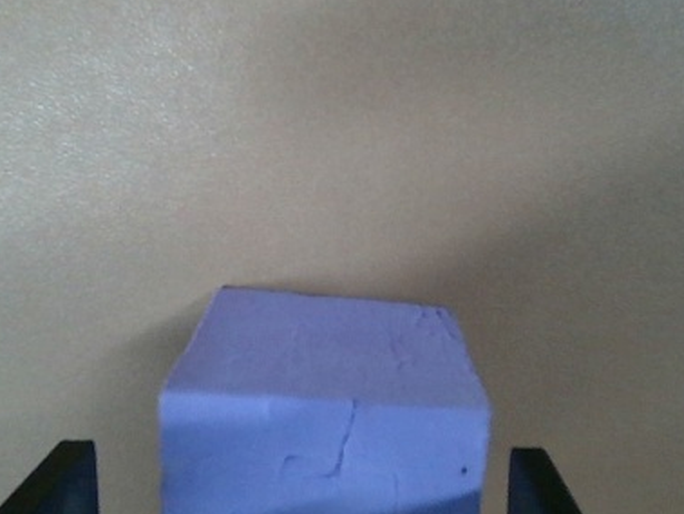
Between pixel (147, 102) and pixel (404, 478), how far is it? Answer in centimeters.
10.9 centimeters
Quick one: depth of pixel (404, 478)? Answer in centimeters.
13.6 centimeters
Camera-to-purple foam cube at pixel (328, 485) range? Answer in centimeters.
13.6 centimeters
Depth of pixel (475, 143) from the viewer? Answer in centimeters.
17.8 centimeters
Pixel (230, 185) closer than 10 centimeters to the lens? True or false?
False
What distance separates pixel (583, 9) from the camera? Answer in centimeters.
16.9 centimeters
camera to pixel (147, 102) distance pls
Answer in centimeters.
17.6 centimeters
